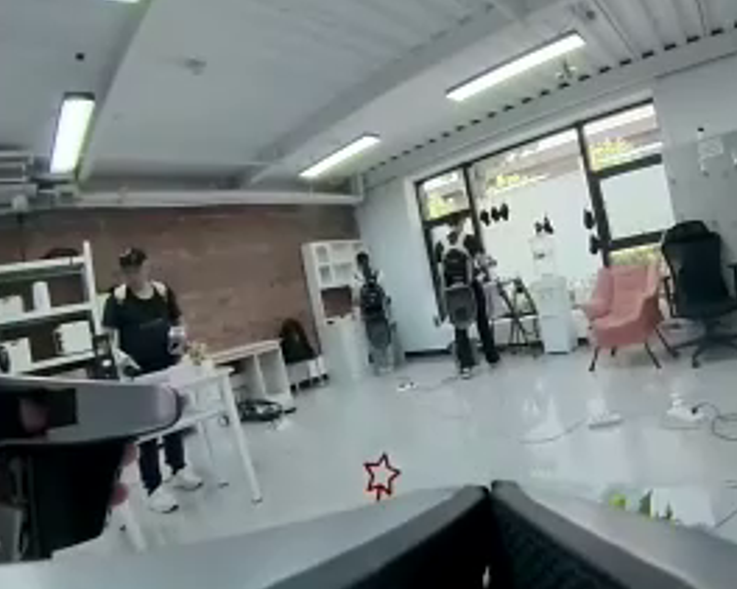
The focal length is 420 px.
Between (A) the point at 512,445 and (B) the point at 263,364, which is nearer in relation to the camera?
(A) the point at 512,445

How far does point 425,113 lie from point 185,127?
236.7cm

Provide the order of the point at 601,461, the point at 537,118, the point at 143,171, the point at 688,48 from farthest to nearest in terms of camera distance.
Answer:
the point at 143,171 > the point at 537,118 > the point at 688,48 > the point at 601,461

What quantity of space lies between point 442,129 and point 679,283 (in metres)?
3.176

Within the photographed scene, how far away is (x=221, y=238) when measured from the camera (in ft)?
16.820

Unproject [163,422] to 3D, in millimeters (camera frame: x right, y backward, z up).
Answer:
(-118, -238, -71)

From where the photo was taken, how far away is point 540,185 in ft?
13.789

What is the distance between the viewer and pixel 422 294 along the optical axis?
206.00 inches

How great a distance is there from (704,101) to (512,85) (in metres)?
1.881

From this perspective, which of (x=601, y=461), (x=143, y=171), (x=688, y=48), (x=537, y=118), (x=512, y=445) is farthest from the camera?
(x=143, y=171)

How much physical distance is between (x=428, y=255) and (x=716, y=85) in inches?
143.56

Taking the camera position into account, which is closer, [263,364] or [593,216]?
[593,216]

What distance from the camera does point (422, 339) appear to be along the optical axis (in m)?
5.246

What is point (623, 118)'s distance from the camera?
3.453 metres

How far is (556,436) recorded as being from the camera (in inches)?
87.54

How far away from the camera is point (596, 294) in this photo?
10.823 feet

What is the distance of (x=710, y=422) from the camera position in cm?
168.6

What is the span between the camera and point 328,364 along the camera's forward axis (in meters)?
5.393

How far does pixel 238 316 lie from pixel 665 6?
17.273 ft

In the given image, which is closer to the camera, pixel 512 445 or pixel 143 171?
pixel 512 445

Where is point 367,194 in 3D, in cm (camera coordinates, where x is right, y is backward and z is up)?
(-4.6, -552.1, 130.6)

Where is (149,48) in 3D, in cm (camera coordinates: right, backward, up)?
(-153.7, -258.6, 157.1)

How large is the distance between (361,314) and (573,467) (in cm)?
364.1
